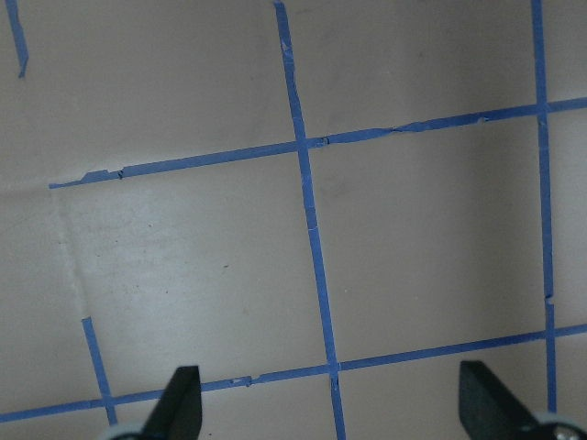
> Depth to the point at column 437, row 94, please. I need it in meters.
0.412 meters
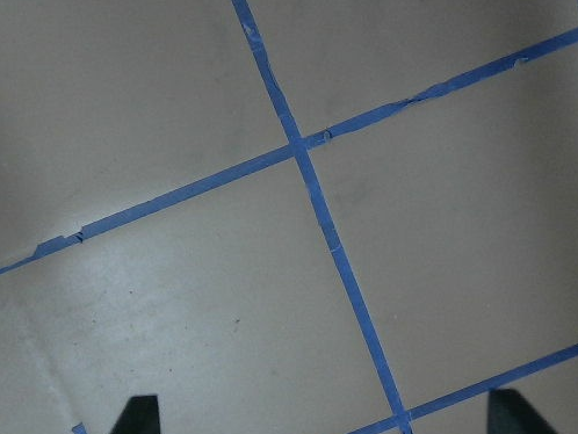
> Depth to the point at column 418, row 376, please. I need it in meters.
0.448 meters
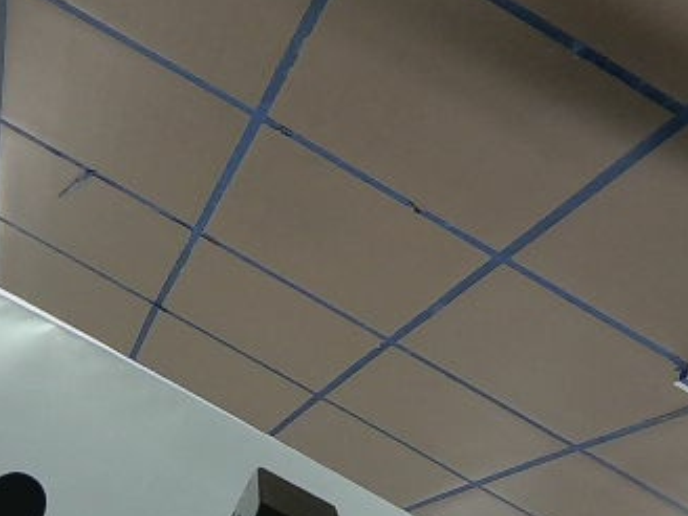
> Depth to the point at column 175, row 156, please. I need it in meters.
0.919 meters
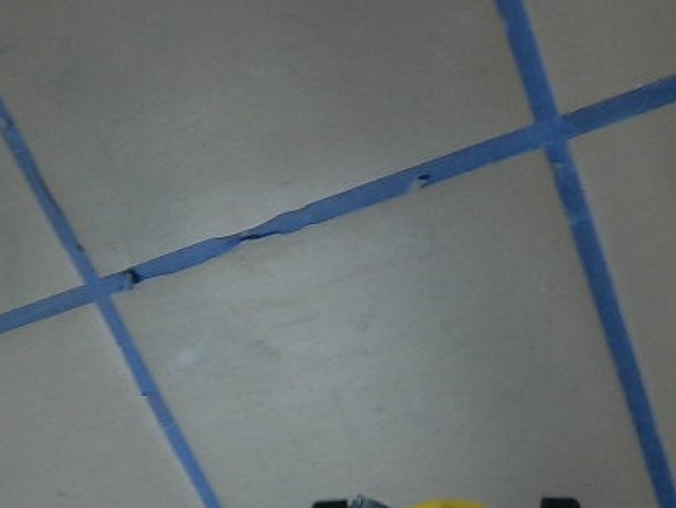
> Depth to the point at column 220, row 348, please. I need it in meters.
0.396 meters
